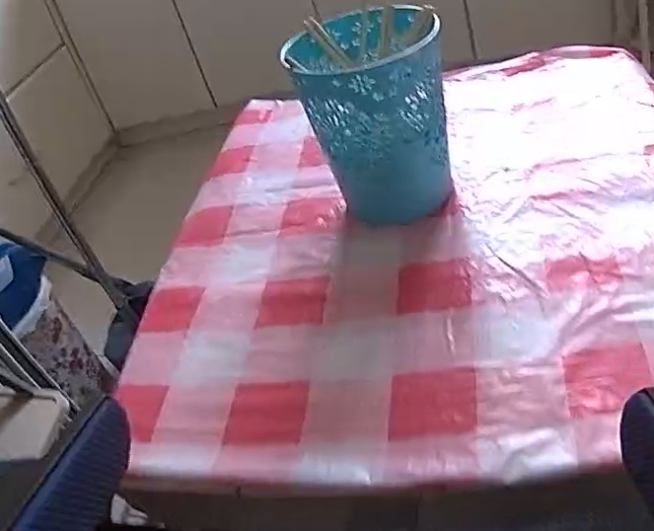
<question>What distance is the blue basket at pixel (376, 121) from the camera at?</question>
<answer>17.8 inches</answer>
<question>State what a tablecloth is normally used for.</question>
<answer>Covering and protecting a table</answer>
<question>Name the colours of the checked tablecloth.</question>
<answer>The checked tablecloth is red and white.</answer>
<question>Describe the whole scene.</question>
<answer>A table with a shiny checked cover stands near a wall of pale tiles or panels. A teal container with a cut-out floral pattern sits on it, holding several thin sticks. Metal bars and some items are on the floor at the left, and dark gripper fingers show at the lower corners.</answer>
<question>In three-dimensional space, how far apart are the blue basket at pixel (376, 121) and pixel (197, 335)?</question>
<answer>8.8 inches</answer>
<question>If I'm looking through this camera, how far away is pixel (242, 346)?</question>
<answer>18.4 inches</answer>
